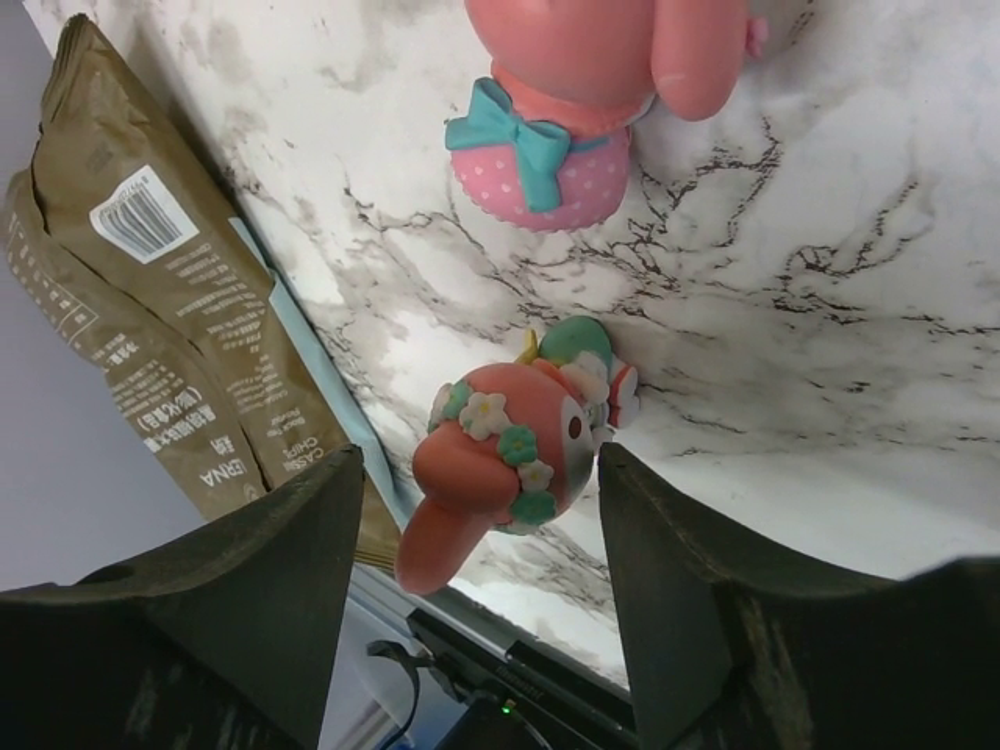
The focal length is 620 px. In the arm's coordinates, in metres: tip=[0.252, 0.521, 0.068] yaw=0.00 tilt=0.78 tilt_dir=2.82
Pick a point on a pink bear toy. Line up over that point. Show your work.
Pink bear toy: pixel (582, 66)
Going straight down, the gripper lands at: (479, 459)
Offset right in the picture ≈ 0.014 m
Offset up in the picture ≈ 0.087 m
Picture right, in the arm's axes = (cos(yaw), sin(yaw)) = (cos(0.00), sin(0.00)) = (1.000, 0.000)
Picture up, in the arm's axes = (-sin(yaw), cos(yaw)) = (0.000, 1.000)
Move = offset right × picture right + offset up × picture up = 0.014 × (1.000, 0.000) + 0.087 × (0.000, 1.000) = (0.014, 0.087) m
Target = tip + move = (0.252, 0.521) + (0.014, 0.087) = (0.266, 0.608) m
Length of the move = √(0.014² + 0.087²) = 0.088 m
Lined up before the move (within 0.02 m)? 0.088 ≥ 0.02, so no
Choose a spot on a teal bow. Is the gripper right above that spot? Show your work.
Teal bow: pixel (539, 141)
Going straight down, the gripper lands at: (479, 459)
Offset right in the picture ≈ 0.004 m
Offset up in the picture ≈ 0.073 m
Picture right, in the arm's axes = (cos(yaw), sin(yaw)) = (cos(0.00), sin(0.00)) = (1.000, 0.000)
Picture up, in the arm's axes = (-sin(yaw), cos(yaw)) = (0.000, 1.000)
Move = offset right × picture right + offset up × picture up = 0.004 × (1.000, 0.000) + 0.073 × (0.000, 1.000) = (0.004, 0.073) m
Target = tip + move = (0.252, 0.521) + (0.004, 0.073) = (0.256, 0.594) m
Length of the move = √(0.004² + 0.073²) = 0.073 m
Lined up (within 0.02 m)? 0.073 ≥ 0.02, so no
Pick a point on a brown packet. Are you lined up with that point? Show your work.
Brown packet: pixel (127, 246)
Going straight down, the gripper lands at: (479, 459)
Offset right in the picture ≈ -0.226 m
Offset up in the picture ≈ -0.013 m (measured in the arm's xy plane; from this camera angle, the point appears above the landing spot)
Picture right, in the arm's axes = (cos(yaw), sin(yaw)) = (cos(0.00), sin(0.00)) = (1.000, 0.000)
Picture up, in the arm's axes = (-sin(yaw), cos(yaw)) = (0.000, 1.000)
Move = offset right × picture right + offset up × picture up = -0.226 × (1.000, 0.000) + (-0.013) × (0.000, 1.000) = (-0.226, -0.013) m
Target = tip + move = (0.252, 0.521) + (-0.226, -0.013) = (0.026, 0.508) m
Length of the move = √((-0.226)² + (-0.013)²) = 0.226 m
Lined up (within 0.02 m)? 0.226 ≥ 0.02, so no
